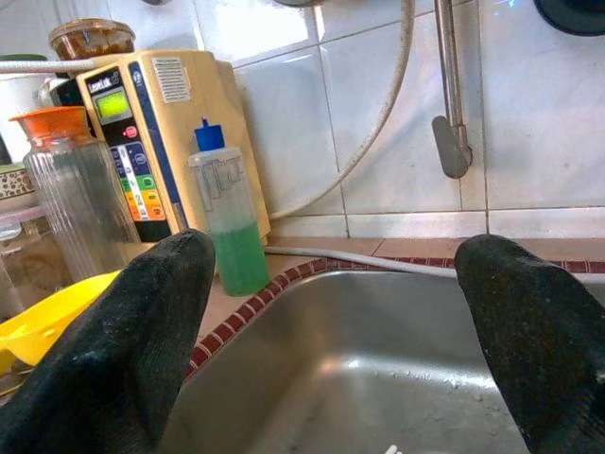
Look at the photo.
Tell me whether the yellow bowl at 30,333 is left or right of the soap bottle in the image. Left.
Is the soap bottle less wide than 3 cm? No.
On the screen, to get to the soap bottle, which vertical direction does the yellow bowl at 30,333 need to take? Up.
